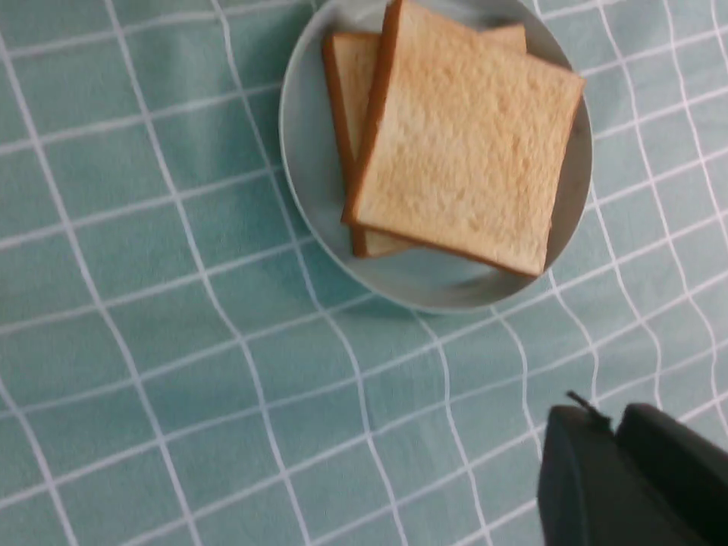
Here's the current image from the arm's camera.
Question: How far away from the viewer does the point at [266, 519] sit? [millimeters] Roughly is fine.
Answer: 332

Question: Is the distance from the camera to the point at [573, 60] greater than the distance to the point at [272, 440]? Write 1 for yes and 0 for no.
Answer: 1

Question: nearer the camera? the point at [647, 231] or the point at [103, 289]
Answer: point at [103, 289]

Question: Tell me the distance from the viewpoint to the point at [658, 117]. [millimeters] Roughly is fine.
Answer: 475

